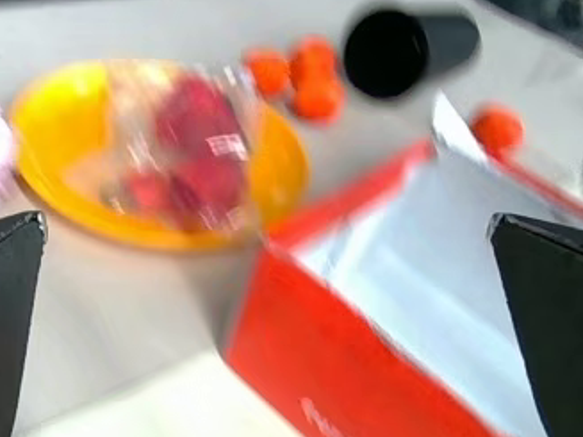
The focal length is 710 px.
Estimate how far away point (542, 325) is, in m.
0.090
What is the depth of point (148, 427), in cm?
31.7
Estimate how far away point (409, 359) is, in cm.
26.6
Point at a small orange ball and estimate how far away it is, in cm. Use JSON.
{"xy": [494, 125], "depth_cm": 56.1}
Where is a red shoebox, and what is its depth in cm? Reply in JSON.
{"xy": [373, 334], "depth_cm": 27.4}
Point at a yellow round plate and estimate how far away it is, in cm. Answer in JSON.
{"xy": [59, 120], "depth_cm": 46.4}
